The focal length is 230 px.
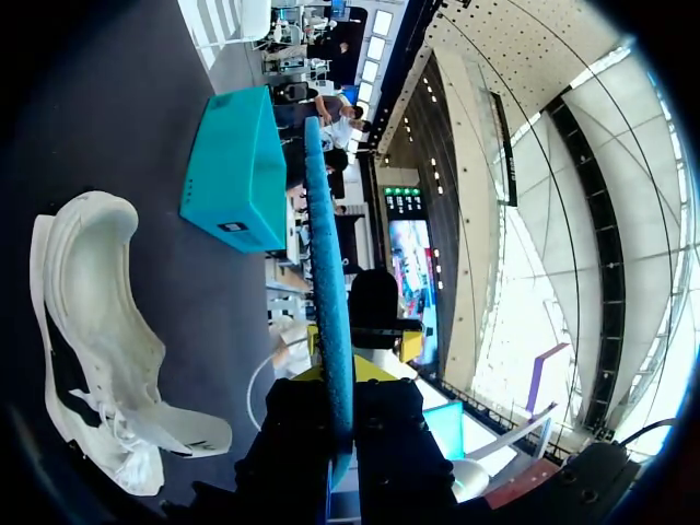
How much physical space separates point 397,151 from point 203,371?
785.0 cm

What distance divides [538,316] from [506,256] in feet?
5.31

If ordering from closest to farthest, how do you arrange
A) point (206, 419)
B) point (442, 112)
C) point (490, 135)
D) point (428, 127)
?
1. point (206, 419)
2. point (490, 135)
3. point (442, 112)
4. point (428, 127)

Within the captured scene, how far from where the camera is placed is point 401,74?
4852 millimetres

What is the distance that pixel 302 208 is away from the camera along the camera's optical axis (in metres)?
2.58

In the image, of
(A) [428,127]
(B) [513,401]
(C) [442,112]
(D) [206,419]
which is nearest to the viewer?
(D) [206,419]

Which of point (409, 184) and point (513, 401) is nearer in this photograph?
point (513, 401)

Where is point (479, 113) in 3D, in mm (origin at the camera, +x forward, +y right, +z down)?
(4171, 3340, -3921)

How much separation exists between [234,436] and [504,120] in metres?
6.65

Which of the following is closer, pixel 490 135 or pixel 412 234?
pixel 490 135

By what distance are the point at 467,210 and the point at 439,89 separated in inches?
150.56

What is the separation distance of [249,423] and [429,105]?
777.4 cm

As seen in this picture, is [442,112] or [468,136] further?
[442,112]

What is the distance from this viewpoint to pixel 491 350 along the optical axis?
454.8 cm

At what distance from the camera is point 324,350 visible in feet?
0.22

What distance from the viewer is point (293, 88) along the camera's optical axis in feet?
10.92

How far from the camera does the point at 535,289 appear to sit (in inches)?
143.17

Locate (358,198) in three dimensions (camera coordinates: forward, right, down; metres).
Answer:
(6.905, 0.323, -2.138)

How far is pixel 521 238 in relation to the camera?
4.07 m

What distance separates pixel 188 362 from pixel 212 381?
99 mm

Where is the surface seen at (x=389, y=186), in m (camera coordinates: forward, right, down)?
(6.742, 1.300, -2.509)

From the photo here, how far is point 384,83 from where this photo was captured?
16.971ft

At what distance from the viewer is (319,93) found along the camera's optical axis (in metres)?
4.18
